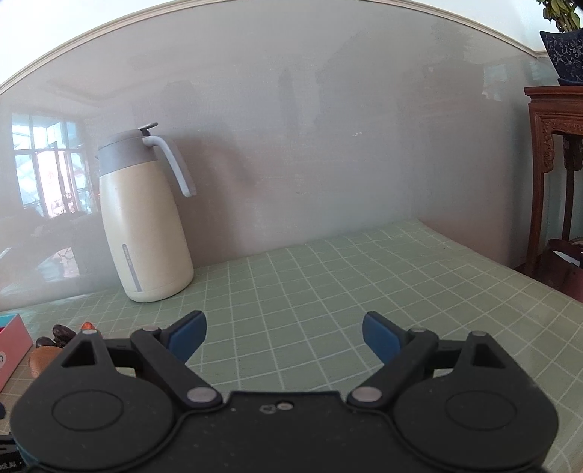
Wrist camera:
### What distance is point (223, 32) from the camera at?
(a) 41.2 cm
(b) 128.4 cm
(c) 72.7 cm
a

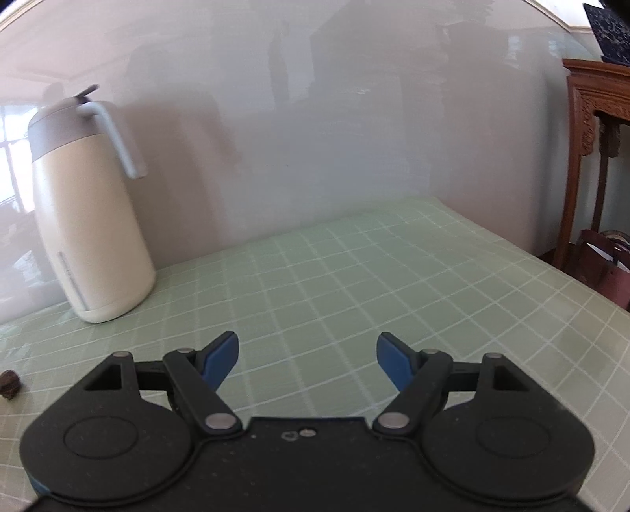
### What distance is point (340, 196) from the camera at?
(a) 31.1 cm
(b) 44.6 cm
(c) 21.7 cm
b

